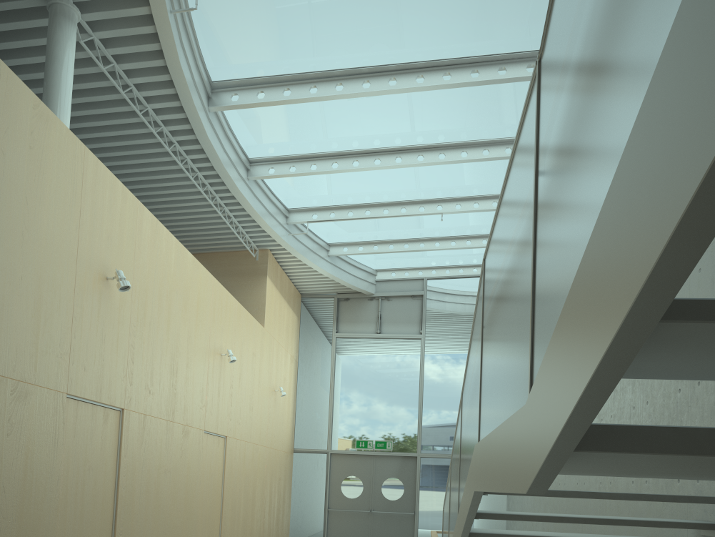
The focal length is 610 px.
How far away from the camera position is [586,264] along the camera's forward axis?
111 centimetres

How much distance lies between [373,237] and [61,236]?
7764 millimetres

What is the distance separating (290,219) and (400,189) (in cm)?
197

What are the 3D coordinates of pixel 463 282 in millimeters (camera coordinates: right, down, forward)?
(2338, 314, 13910)

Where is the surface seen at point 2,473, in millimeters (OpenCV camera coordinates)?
(-2438, 1353, 3946)

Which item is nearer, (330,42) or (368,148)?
(330,42)

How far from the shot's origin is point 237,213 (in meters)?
9.91

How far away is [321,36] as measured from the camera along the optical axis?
7.14 m

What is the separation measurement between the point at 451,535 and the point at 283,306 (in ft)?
25.8

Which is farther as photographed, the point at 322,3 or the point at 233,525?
the point at 233,525

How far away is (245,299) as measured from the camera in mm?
11120

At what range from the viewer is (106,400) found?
5.38 meters

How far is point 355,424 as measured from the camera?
514 inches

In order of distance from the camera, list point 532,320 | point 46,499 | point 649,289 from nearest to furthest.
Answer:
1. point 649,289
2. point 532,320
3. point 46,499

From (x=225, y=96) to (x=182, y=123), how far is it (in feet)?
1.95

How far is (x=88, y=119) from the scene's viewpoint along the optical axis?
24.6 feet

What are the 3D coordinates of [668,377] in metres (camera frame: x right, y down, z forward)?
(0.71, 0.24, 1.37)

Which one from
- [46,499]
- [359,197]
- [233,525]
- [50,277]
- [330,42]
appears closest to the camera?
[46,499]

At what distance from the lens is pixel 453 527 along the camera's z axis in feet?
15.9

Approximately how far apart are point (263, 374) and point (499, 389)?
878cm

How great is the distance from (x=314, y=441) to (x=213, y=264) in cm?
440

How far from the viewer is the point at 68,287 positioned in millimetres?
5014

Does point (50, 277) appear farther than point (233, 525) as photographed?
No
